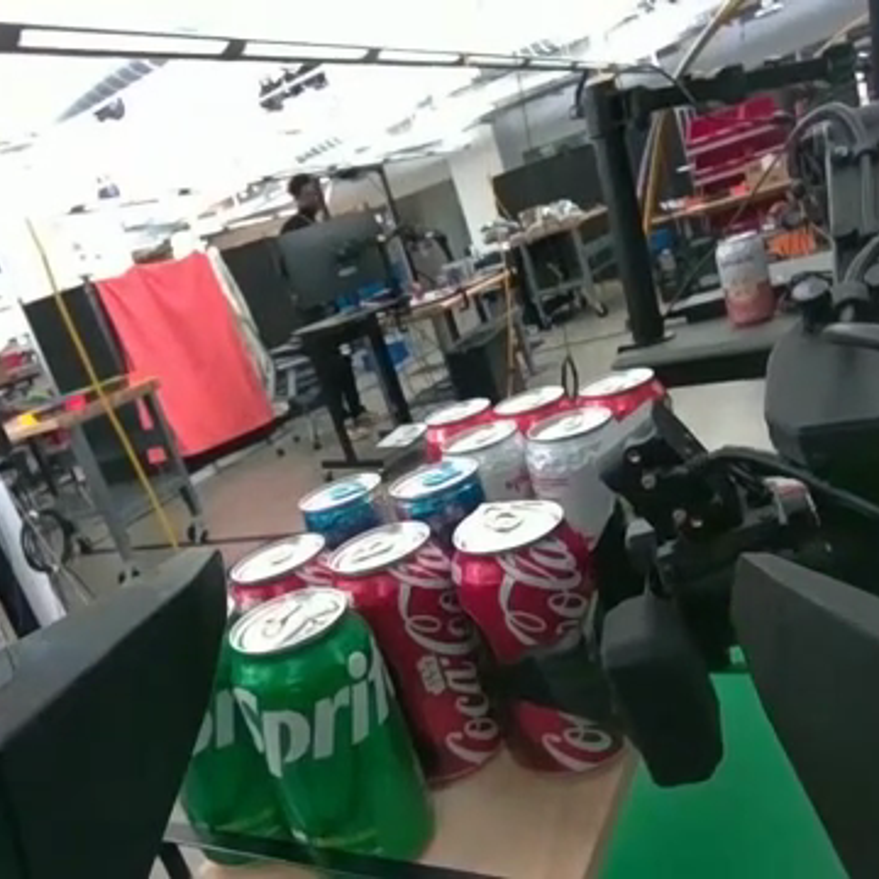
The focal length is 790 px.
[request] Interpolating halfway from the Sprite can at (301, 709) toward the Coke can at (523, 587), is the new point to the left or right of where you started?
[reply] right
[request] Measuring each object's horizontal distance from the right edge of the image, which is farther, the Coke can at (523, 587) or the Sprite can at (301, 709)?
[reply] the Sprite can
